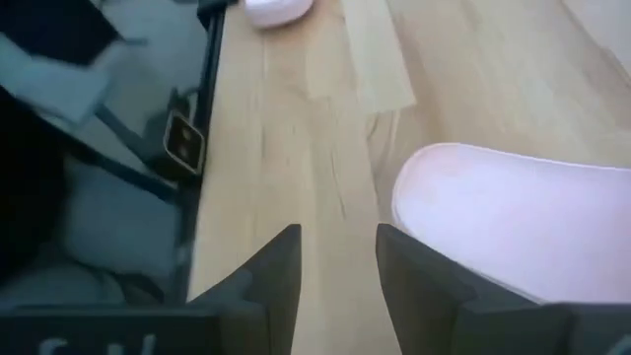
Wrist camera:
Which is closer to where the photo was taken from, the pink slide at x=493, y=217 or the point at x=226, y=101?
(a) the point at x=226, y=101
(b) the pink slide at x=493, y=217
b
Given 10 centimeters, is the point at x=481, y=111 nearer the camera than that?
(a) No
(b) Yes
a
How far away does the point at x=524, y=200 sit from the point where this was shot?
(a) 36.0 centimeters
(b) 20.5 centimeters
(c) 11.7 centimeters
b
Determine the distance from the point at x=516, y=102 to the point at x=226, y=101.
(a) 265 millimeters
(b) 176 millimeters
a
